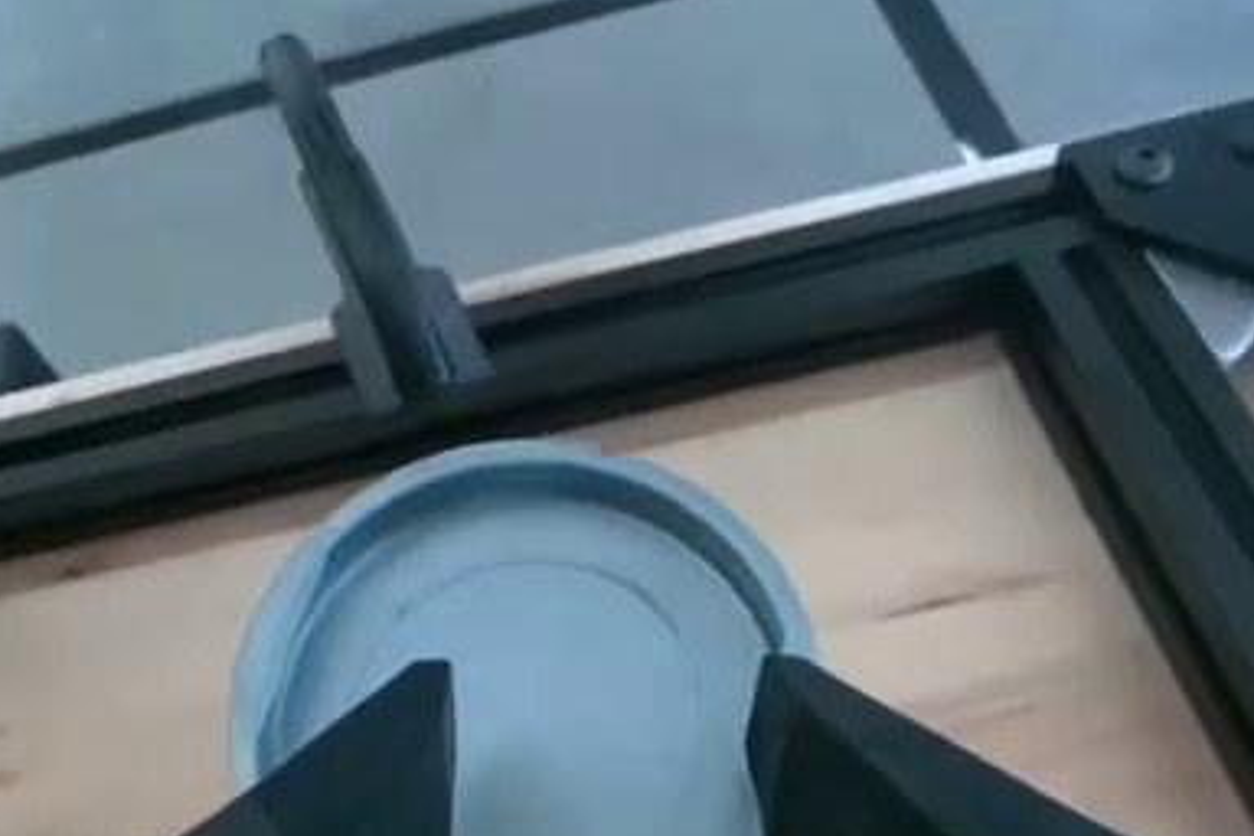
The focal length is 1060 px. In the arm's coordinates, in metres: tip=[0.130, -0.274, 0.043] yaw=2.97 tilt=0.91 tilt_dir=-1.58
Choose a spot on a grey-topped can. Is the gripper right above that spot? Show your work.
Grey-topped can: pixel (514, 703)
Going straight down, the gripper lands at: (616, 712)
Offset right in the picture ≈ -0.010 m
Offset up in the picture ≈ 0.001 m
Picture right, in the arm's axes = (cos(yaw), sin(yaw)) = (cos(2.97), sin(2.97)) = (-0.985, 0.171)
Picture up, in the arm's axes = (-sin(yaw), cos(yaw)) = (-0.171, -0.985)
Move = offset right × picture right + offset up × picture up = -0.010 × (-0.985, 0.171) + 0.001 × (-0.171, -0.985) = (0.010, -0.003) m
Goal = tip + move = (0.130, -0.274) + (0.010, -0.003) = (0.140, -0.277) m
Length of the move = √(0.010² + (-0.003)²) = 0.010 m
Lined up (within 0.02 m)? 0.010 < 0.02, so yes
